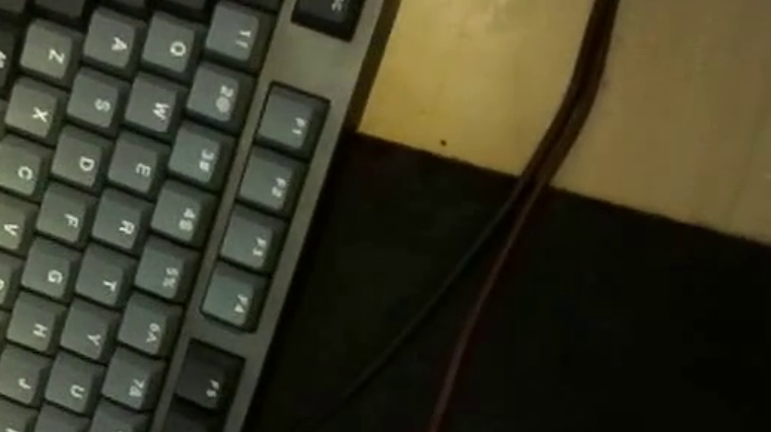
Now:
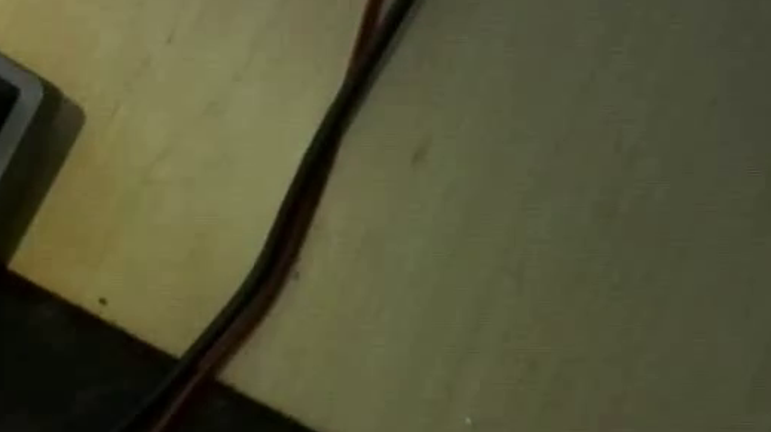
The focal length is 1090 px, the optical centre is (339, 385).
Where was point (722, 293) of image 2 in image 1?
out of view
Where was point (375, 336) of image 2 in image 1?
[679, 122]
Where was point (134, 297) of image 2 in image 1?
[468, 134]
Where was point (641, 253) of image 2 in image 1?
out of view
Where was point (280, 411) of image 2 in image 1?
[607, 202]
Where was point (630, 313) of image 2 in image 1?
out of view
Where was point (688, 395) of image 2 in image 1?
out of view
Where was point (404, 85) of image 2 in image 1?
out of view
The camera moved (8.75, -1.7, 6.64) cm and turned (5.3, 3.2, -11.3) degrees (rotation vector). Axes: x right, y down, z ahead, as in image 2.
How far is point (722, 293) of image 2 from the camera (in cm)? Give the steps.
Same point in image 1: out of view, so can't triangulate
Depth ≈ 26.9 cm
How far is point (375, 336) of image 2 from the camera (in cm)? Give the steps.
Same point in image 1: (679, 122)
Lens distortion: small
Without the rotation = (679, 122) rotated by (-5.3, -3.2, 11.3) degrees = (643, 293)
Shift in x = 643 - 375 = 268 px
Pixels from centre = 643 - 339 = 304 px
Depth = (focal length × move right - pixels from centre × move ahead) / shift = (1090 × 8.75 - 304 × 6.64) / 268 = (9537.5 - 2018.56) / 268 = 7518.94 / 268 = 28.1 cm
